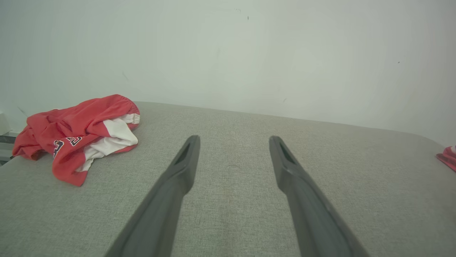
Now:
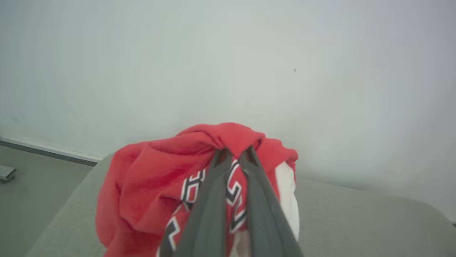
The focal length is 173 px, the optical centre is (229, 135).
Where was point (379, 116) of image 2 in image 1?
[351, 41]
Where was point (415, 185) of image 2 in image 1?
[420, 120]
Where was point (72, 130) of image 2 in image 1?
[88, 97]
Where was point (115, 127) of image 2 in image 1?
[122, 87]
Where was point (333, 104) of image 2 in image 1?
[303, 35]
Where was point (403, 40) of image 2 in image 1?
out of view
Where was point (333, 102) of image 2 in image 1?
[302, 32]
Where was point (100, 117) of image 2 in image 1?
[110, 80]
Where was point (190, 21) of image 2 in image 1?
out of view
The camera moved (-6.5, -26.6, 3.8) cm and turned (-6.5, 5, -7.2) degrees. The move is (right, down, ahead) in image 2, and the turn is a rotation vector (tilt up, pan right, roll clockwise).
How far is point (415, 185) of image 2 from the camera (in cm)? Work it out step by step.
In image 1: (420, 120)
Lens distortion: too large to triangulate
Estimated depth ≈ 71.3 cm
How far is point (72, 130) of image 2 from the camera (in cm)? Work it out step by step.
In image 1: (88, 97)
Lens distortion: too large to triangulate
Estimated depth ≈ 52.2 cm
